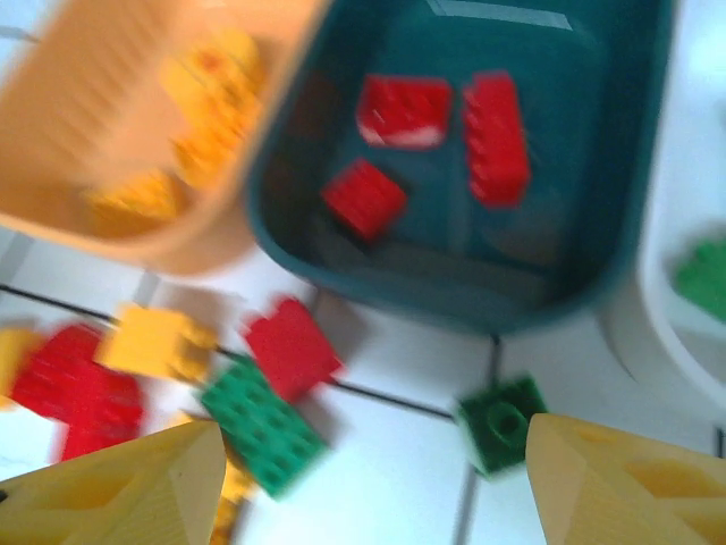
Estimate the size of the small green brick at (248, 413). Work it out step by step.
Real size ≈ 5.8 cm
Edges: (219, 379), (298, 472)
Size in pixels = √((298 - 219)² + (472 - 379)²) = 122 px
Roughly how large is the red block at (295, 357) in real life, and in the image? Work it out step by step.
Real size ≈ 3.8 cm
Edges: (268, 317), (314, 385)
Size in pixels = √((314 - 268)² + (385 - 317)²) = 82 px
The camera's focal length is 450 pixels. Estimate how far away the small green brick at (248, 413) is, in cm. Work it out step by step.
Depth = focal length × real size / size in pixels = 450 × 5.8 / 122 = 21.4 cm
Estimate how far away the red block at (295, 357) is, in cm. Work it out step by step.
Depth = focal length × real size / size in pixels = 450 × 3.8 / 82 = 20.9 cm
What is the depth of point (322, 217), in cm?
25.6
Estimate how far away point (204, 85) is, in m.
0.27
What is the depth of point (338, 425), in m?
0.22
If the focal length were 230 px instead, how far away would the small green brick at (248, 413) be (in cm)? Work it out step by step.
Depth = focal length × real size / size in pixels = 230 × 5.8 / 122 = 10.9 cm
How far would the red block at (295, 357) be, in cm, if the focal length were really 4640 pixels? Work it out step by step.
Depth = focal length × real size / size in pixels = 4640 × 3.8 / 82 = 215.0 cm
